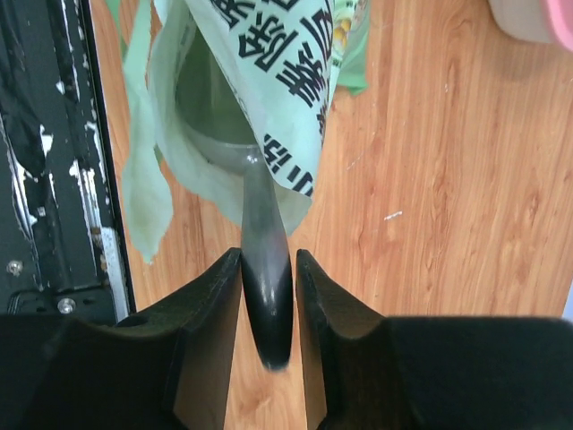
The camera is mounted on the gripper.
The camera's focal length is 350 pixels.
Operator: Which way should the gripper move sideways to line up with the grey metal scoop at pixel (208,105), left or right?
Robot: left
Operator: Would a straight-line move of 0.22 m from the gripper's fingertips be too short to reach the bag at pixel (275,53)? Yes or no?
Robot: no
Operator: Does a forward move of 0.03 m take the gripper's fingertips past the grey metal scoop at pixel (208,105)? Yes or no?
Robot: no
